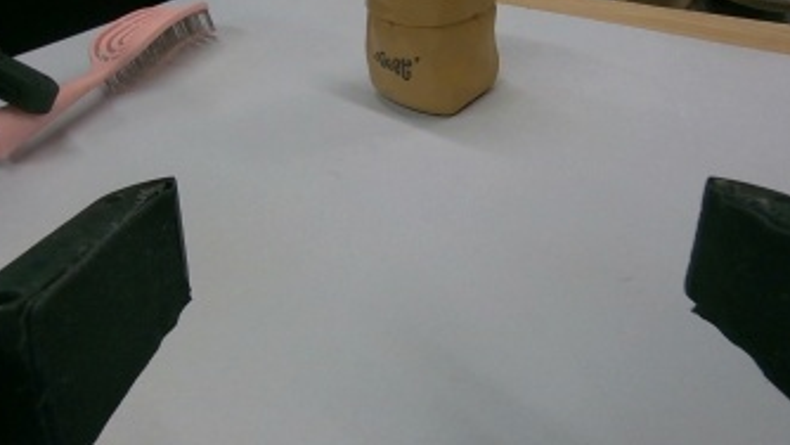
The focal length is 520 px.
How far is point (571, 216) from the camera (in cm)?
23.0
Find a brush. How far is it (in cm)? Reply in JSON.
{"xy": [147, 34], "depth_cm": 42.4}
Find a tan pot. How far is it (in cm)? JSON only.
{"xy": [429, 17], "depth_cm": 27.7}
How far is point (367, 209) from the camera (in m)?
0.255
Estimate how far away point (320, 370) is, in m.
0.186
